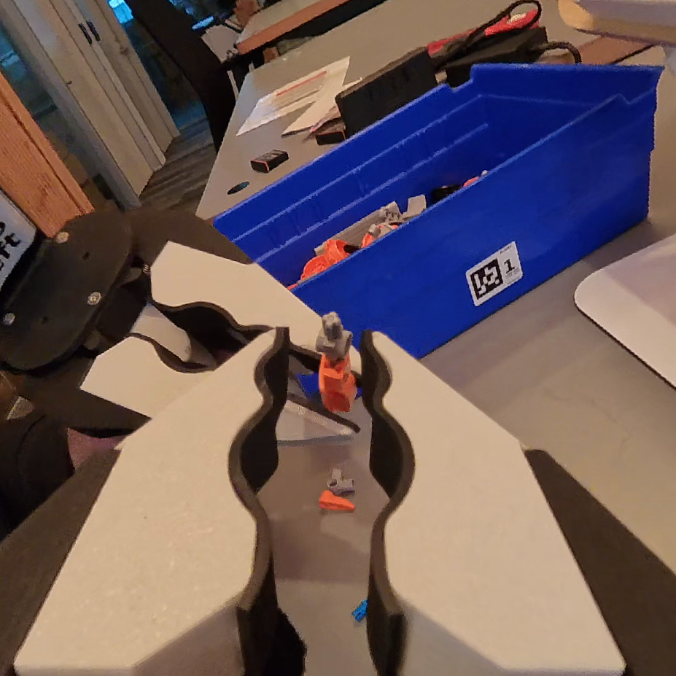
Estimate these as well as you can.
For this image, determine the depth of the point at (496, 41). In cm, please. Leave out the unit.

77.0

How do the point at (546, 391) and the point at (162, 260) compare, which is closer to the camera?

point at (162, 260)

Which is at a greater distance from the camera, the point at (339, 551) or the point at (450, 536)?

point at (339, 551)

